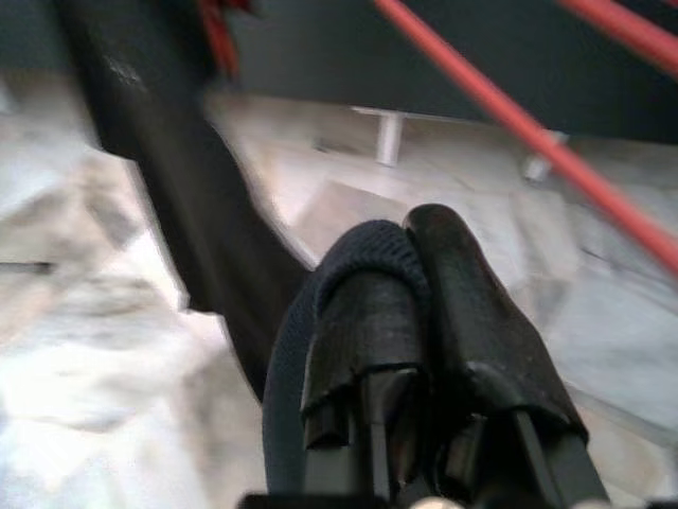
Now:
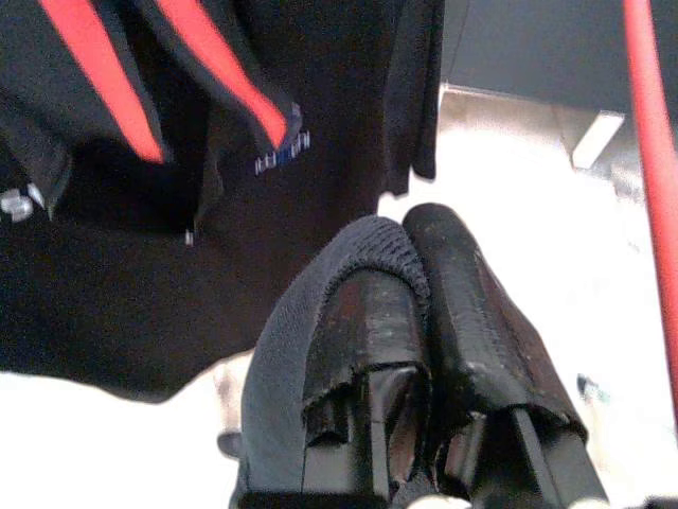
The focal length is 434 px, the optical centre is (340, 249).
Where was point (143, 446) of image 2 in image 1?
[143, 474]
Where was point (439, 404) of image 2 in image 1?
on the gripper
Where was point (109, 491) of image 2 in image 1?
out of view
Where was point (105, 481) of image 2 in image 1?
out of view
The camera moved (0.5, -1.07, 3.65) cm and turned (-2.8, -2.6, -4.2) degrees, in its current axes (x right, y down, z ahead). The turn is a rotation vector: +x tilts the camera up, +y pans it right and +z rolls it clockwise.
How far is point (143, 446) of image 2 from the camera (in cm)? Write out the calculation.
In image 1: (143, 474)
Lens distortion: small
Corrected for the turn = (143, 474) rotated by (2.8, 2.6, 4.2) degrees = (156, 430)
Disparity in y = 430 − 446 = -16 px
Pixels from centre = 430 − 249 = 181 px
Depth = (focal length × move down − pixels from centre × move ahead) / disparity = (434 × (-1.07) − 181 × 3.65) / (-16) = (-464.38 − 660.65) / (-16) = -1125.03 / (-16) = 70.3 cm
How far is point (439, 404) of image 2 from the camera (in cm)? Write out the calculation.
In image 1: it moves with the camera, so can't triangulate
Depth by eye ≈ 6.0 cm
